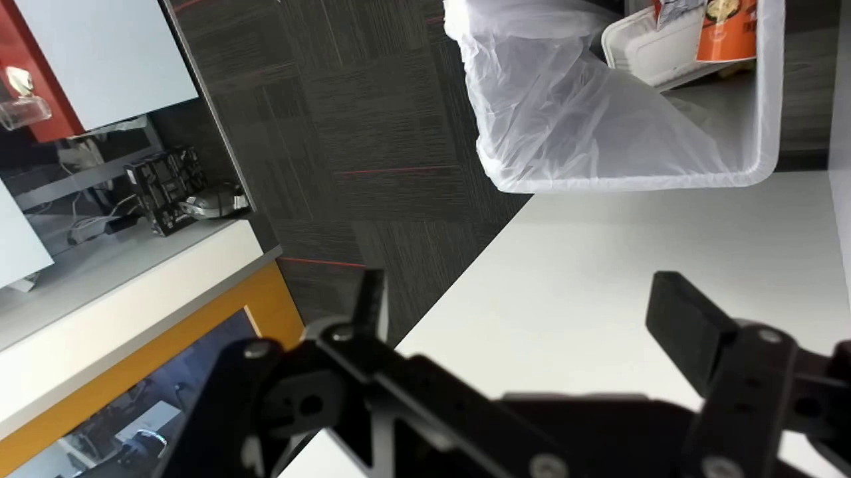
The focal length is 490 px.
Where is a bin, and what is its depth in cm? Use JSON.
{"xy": [583, 131], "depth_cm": 75.1}
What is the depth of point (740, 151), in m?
0.603
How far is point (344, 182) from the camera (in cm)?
215.5
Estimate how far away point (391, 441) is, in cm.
9.8
